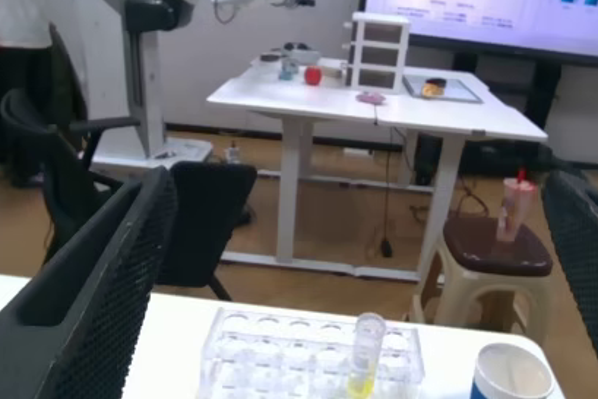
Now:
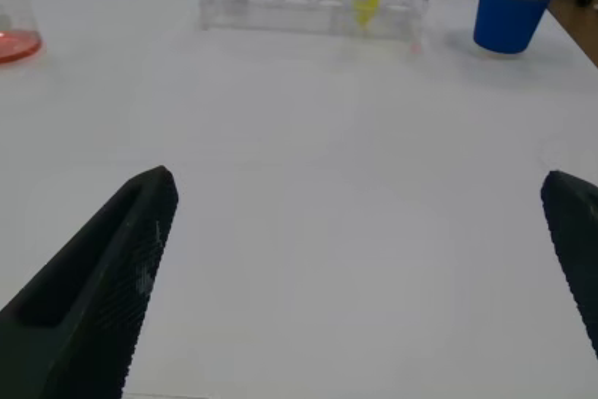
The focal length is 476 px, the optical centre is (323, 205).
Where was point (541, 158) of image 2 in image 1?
out of view
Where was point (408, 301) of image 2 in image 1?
out of view
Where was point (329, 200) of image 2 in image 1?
out of view
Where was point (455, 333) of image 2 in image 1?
out of view
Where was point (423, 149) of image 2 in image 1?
out of view
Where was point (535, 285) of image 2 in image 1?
out of view
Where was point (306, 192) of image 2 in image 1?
out of view
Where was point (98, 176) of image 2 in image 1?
out of view
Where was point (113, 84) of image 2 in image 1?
out of view
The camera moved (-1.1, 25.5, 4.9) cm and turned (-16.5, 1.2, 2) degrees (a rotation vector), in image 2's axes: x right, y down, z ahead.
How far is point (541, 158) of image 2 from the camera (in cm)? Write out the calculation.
Match in image 1: out of view, so can't triangulate
Depth ≈ 37.7 cm
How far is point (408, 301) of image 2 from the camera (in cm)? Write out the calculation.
Match in image 1: out of view, so can't triangulate
Depth ≈ 26.8 cm
